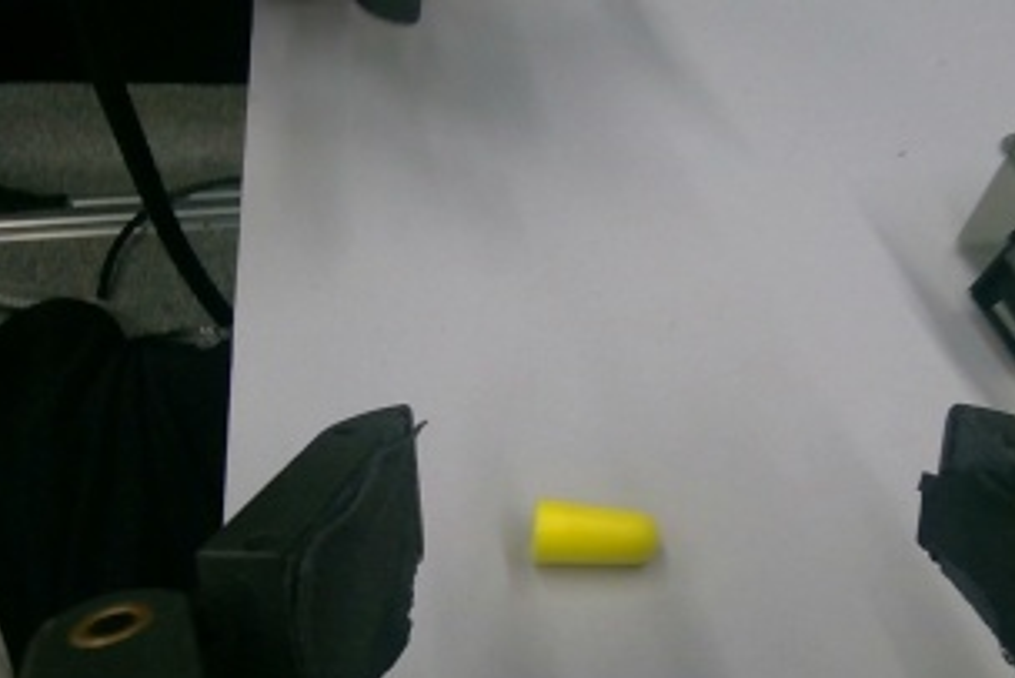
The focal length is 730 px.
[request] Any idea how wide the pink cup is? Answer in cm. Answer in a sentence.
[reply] This photo doesn't show any pink cup.
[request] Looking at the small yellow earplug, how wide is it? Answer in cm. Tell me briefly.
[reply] About 1 centimeter across.
